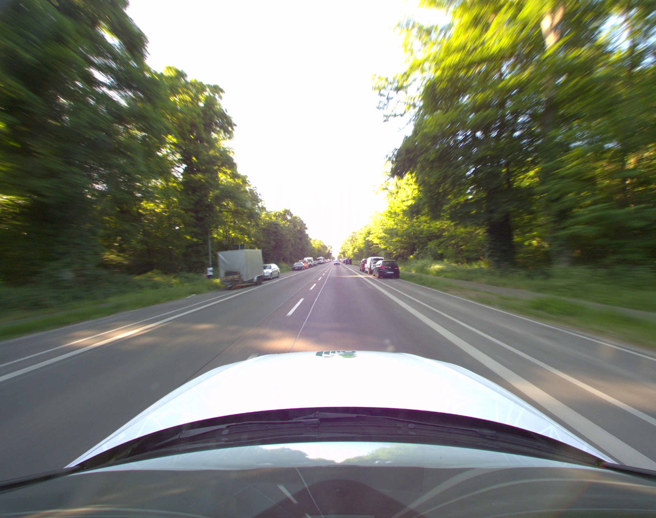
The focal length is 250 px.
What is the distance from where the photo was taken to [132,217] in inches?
987

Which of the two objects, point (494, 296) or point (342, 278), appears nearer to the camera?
point (494, 296)

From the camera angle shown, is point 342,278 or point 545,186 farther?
point 342,278

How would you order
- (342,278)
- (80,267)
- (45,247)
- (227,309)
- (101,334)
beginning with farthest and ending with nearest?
(342,278), (80,267), (45,247), (227,309), (101,334)

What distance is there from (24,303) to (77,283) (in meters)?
3.10

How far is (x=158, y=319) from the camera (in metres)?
7.22

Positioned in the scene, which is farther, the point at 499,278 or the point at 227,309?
the point at 499,278

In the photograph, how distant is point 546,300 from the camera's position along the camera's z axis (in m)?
7.32

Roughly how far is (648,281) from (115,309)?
726 inches

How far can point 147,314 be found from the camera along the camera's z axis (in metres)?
8.30

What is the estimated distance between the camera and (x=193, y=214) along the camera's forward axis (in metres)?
24.2

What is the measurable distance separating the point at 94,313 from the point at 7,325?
209cm

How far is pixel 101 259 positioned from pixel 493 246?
23.9 metres

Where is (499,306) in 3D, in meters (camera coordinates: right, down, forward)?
(5.30, 1.55, 7.78)

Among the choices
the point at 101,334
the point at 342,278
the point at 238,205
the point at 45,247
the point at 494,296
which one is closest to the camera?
the point at 101,334

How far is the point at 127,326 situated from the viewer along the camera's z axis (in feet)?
21.3

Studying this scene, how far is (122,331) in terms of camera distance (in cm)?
596

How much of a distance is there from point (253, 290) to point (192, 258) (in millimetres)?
13771

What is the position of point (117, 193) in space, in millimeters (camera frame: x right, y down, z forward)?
(-10285, -3023, 11724)

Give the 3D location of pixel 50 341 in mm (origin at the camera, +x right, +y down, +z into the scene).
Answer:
(-6410, 1885, 5576)

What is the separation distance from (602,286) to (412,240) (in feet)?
88.0

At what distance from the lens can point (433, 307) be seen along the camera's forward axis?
24.7 feet

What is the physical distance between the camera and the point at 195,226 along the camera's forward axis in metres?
23.7
